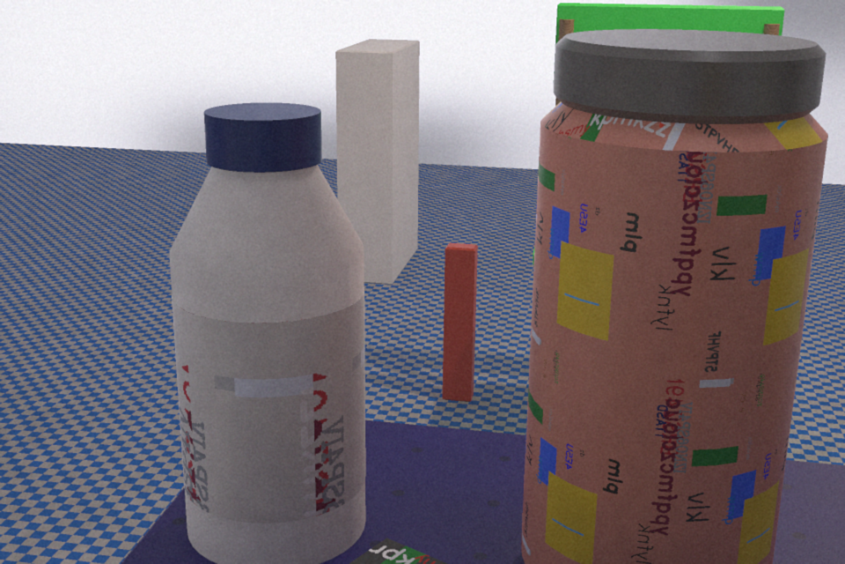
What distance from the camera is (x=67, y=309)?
285.2 centimetres

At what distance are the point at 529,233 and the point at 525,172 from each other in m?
1.022

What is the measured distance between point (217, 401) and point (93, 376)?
226.7cm

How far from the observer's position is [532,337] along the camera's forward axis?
0.862 ft

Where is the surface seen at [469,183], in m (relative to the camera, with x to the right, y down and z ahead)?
(0.197, -0.410, 4.397)

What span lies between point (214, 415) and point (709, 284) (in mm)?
130

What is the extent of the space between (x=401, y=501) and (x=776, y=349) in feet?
0.429

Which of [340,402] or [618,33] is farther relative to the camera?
[340,402]

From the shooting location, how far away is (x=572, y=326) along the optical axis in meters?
0.243

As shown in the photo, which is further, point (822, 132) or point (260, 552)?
point (260, 552)

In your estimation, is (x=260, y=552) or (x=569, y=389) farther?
(x=260, y=552)

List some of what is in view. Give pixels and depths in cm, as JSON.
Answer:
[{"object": "jar", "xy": [669, 294], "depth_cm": 22.8}]

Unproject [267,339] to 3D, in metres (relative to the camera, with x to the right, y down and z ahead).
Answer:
(-0.039, 0.014, 0.264)

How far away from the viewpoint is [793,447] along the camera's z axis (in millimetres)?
2119

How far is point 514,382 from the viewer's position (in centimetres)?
241.2

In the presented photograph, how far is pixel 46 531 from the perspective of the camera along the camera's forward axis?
1786 mm

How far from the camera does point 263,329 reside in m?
0.263

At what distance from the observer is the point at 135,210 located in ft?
12.813
